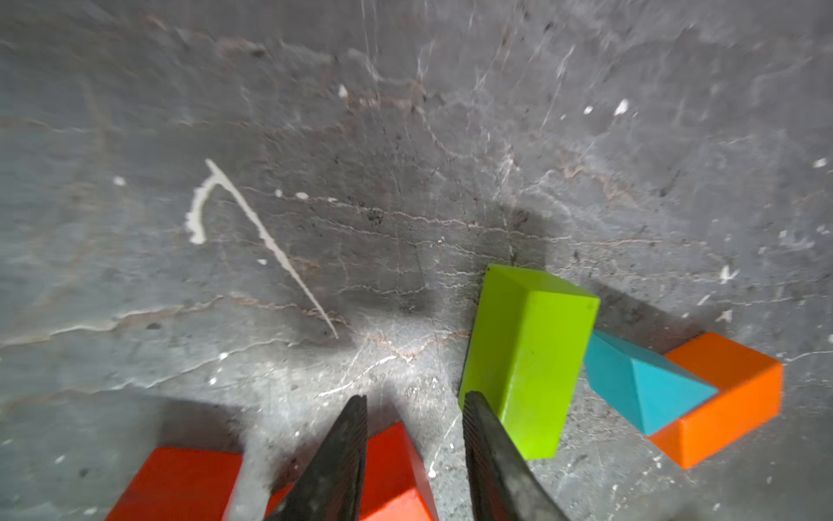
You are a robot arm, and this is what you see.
**In the end effector's frame, what displacement reaches the green block at x=536, y=313 in mm? No need to be exact. Reply in plain English.**
Relative to the gripper's fingertips, the green block at x=536, y=313 is positioned 39 mm to the right, 28 mm up and 13 mm forward.

**In the end effector's frame, what displacement reaches the red block at x=180, y=487 in mm? No need to be exact. Reply in plain English.**
Relative to the gripper's fingertips, the red block at x=180, y=487 is positioned 77 mm to the left, 19 mm down and 10 mm back.

**Side of the orange block at x=744, y=373 with respect to the end effector: left or right? Reply in plain English.**
Relative to my fingers, the orange block at x=744, y=373 is on my right.

